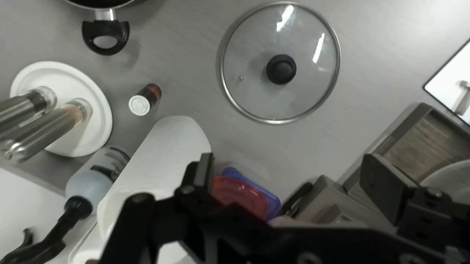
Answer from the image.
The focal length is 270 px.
Do you know how wide the black pot handle at pixel (x=113, y=28) is? 77 mm
Do you know how wide the dark round knob is? 58 mm
Based on this photo, what's the distance between the black pot handle at pixel (x=113, y=28) and the dark round knob at pixel (x=281, y=67)? 305 mm
